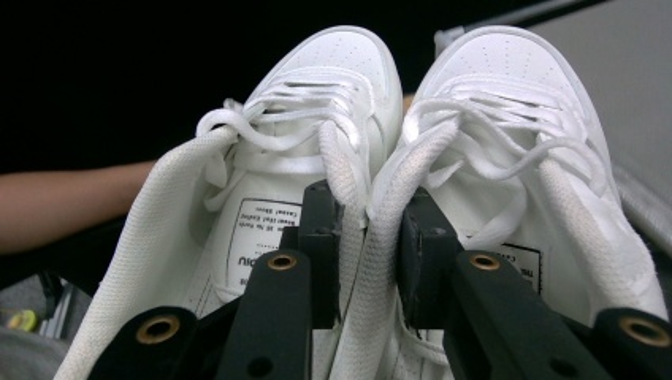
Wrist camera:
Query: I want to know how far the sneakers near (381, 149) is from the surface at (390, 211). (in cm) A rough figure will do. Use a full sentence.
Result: The real-world distance between the sneakers near (381, 149) and the surface at (390, 211) is approximately 5 cm.
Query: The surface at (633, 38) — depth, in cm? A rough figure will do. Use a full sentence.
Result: From where the picture was taken, the surface at (633, 38) is about 33 cm away.
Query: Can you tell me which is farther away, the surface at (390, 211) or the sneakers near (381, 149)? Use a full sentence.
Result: Between the sneakers near (381, 149) and the surface at (390, 211), the one that lies farther from the camera is the sneakers near (381, 149).
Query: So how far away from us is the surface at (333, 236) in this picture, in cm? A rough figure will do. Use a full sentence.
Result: The camera sees the surface at (333, 236) at a depth of 8 cm.
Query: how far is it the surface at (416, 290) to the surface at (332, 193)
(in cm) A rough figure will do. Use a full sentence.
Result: The 3D distance between the surface at (416, 290) and the surface at (332, 193) comes to 4 cm.
